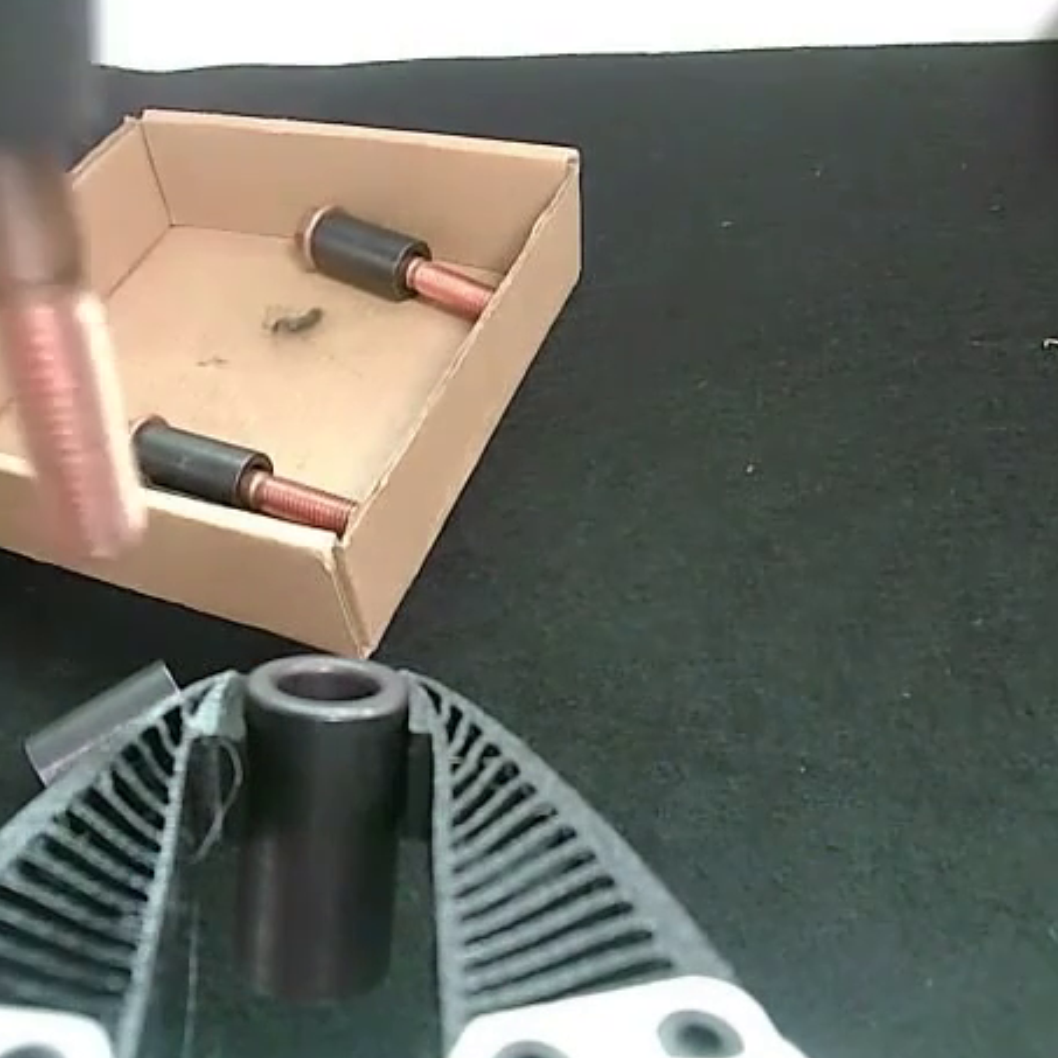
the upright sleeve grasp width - 0.018 meters
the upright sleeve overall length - 0.041 meters
